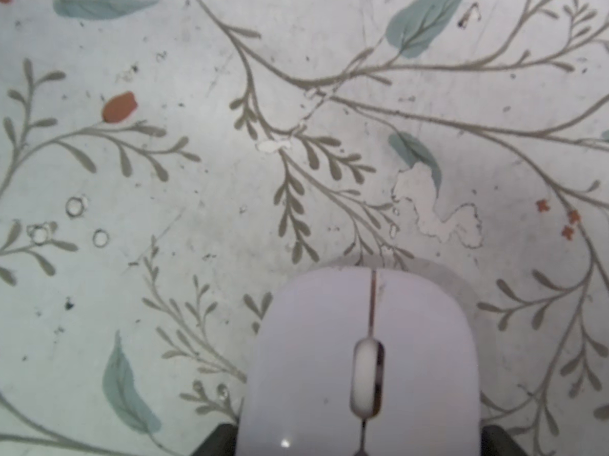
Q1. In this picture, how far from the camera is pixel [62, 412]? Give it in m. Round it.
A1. 0.11 m

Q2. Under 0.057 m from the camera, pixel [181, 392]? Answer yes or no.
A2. no

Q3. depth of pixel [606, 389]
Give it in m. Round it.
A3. 0.09 m

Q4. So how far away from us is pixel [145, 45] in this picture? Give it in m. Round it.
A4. 0.12 m

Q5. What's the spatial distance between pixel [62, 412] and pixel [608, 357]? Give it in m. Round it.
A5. 0.16 m

